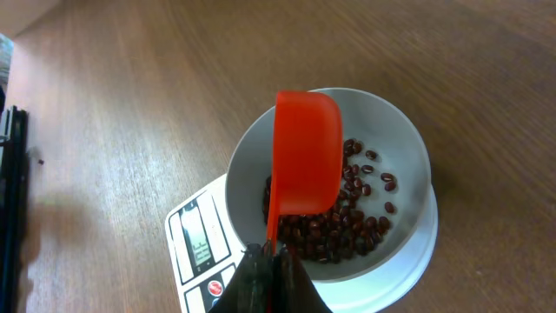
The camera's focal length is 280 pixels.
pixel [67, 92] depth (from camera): 49.5 cm
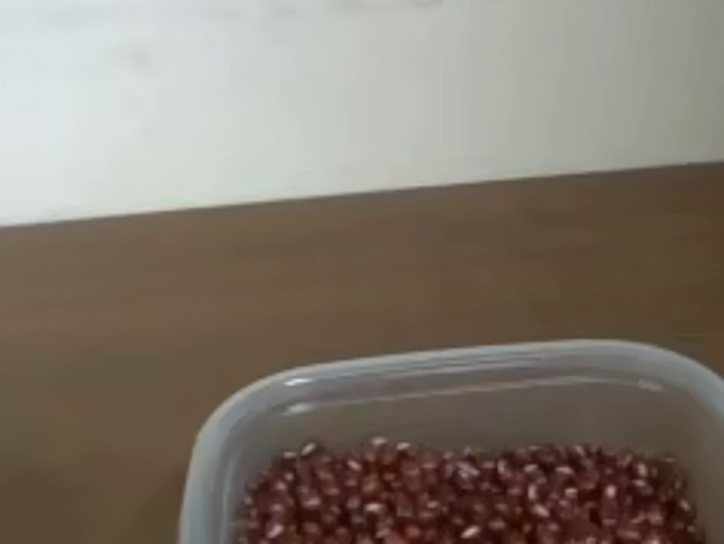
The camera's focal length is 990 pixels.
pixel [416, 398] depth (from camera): 31.6 cm
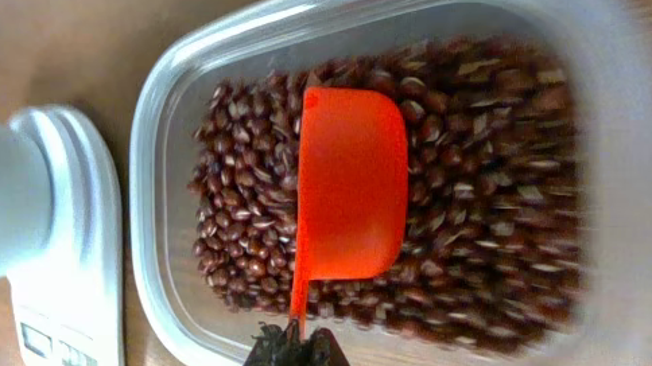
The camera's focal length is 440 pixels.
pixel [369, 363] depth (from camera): 19.3 cm
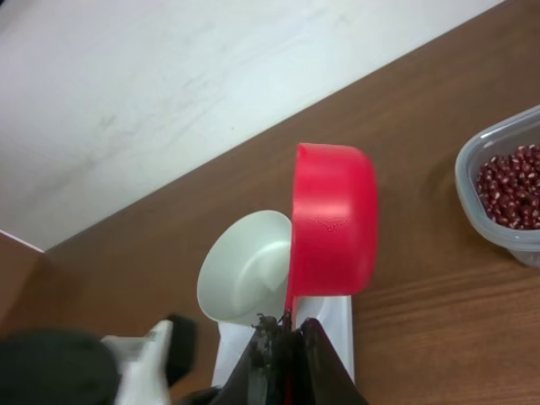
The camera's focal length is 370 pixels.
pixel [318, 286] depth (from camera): 9.5 cm
